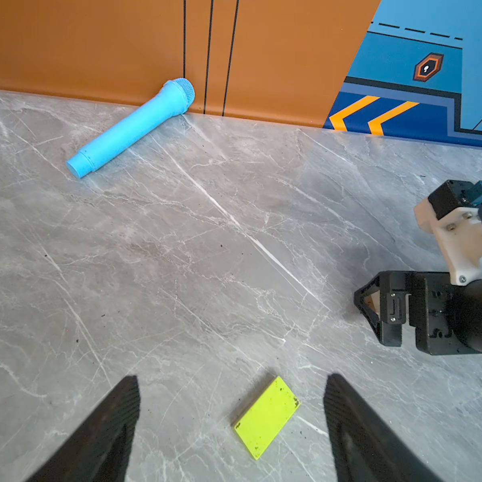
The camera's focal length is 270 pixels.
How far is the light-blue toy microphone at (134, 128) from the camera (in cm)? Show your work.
Real size ≈ 22.7 cm
Endpoints: (75, 175), (191, 85)
Size in the image = √((191 − 75)² + (175 − 85)²) = 147 px
Distance = focal length × real size ÷ size in the image = 270 × 22.7 ÷ 147 = 41.7 cm
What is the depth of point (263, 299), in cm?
31.7
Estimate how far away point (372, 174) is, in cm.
46.4
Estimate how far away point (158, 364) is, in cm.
26.6
